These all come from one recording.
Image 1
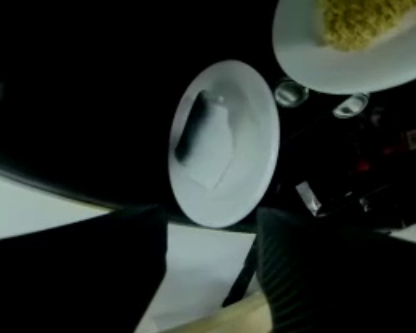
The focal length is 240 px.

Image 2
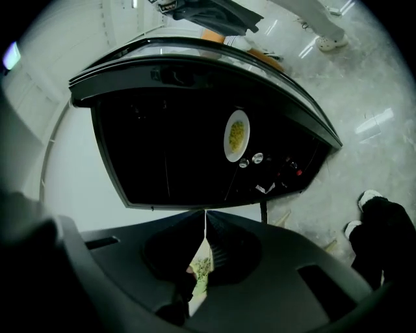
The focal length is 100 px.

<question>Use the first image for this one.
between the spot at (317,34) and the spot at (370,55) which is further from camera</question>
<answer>That would be the spot at (317,34).</answer>
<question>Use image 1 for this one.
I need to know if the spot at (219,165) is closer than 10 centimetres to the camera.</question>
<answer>no</answer>
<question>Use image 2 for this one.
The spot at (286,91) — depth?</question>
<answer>The spot at (286,91) sits about 12.0 centimetres away.</answer>
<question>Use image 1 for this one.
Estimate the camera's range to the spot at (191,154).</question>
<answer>Roughly 19.7 centimetres.</answer>
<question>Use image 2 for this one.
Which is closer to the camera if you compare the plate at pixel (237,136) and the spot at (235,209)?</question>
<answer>Should be the plate at pixel (237,136).</answer>
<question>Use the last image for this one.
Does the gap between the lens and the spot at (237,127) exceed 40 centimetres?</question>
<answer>no</answer>
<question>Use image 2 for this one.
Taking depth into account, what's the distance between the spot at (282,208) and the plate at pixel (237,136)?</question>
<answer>Estimated: 87.0 centimetres.</answer>
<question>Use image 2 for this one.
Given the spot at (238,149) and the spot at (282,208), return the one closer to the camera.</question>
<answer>The spot at (238,149) is nearer.</answer>
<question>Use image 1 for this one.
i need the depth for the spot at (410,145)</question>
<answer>That's 34.5 centimetres.</answer>
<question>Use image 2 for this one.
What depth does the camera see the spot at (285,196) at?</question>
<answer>Somewhere near 44.9 centimetres.</answer>
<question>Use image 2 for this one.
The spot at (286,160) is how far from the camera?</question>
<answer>About 43.4 centimetres.</answer>
